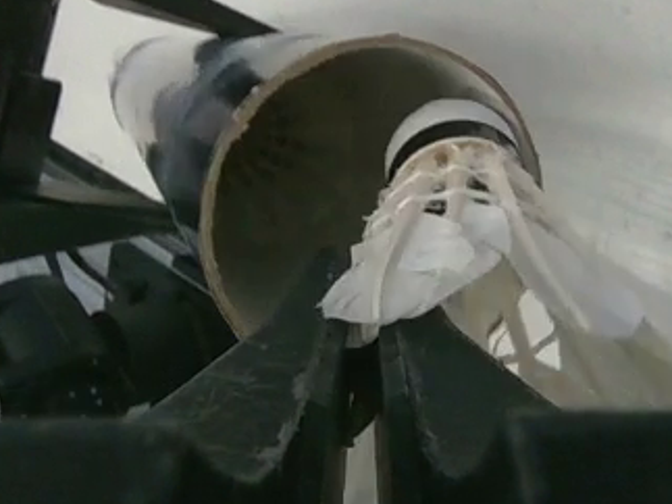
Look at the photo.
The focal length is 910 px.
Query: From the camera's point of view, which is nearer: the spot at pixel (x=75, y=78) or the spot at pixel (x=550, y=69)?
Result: the spot at pixel (x=550, y=69)
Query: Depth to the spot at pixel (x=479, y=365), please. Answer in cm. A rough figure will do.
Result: 9 cm
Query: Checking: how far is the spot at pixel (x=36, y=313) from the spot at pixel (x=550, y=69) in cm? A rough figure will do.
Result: 30 cm
